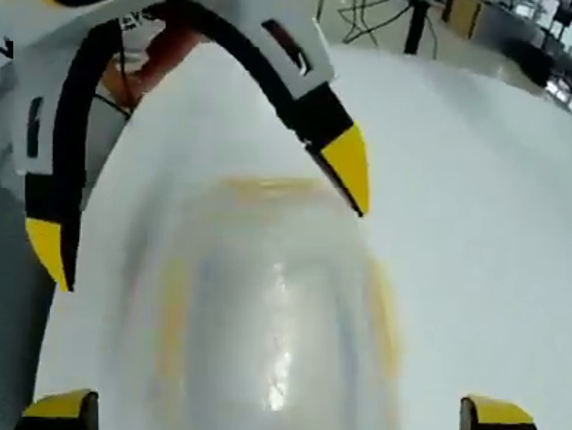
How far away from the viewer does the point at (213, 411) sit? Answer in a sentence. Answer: From the look of it, the point at (213, 411) is 17.0 cm from the camera.
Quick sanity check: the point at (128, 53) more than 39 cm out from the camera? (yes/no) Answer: yes
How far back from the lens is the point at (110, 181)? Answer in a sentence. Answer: From where the picture was taken, the point at (110, 181) is about 30.1 cm away.
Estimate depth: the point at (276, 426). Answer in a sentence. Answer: The distance from the camera to the point at (276, 426) is 16.7 cm.
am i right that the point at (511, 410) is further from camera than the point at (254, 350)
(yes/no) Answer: no
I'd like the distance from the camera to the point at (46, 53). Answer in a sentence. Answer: The point at (46, 53) appears at a camera distance of 7.7 cm.
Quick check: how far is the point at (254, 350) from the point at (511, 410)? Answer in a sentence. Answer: distance from the point at (254, 350) to the point at (511, 410) is roughly 16.8 cm
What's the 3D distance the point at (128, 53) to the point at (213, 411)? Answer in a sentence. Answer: Between the point at (128, 53) and the point at (213, 411), the distance is 79.8 cm.
